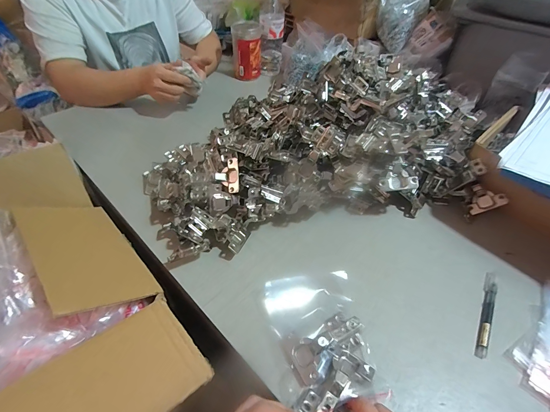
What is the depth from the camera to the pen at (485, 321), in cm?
40.3
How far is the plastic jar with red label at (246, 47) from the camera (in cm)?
84.5
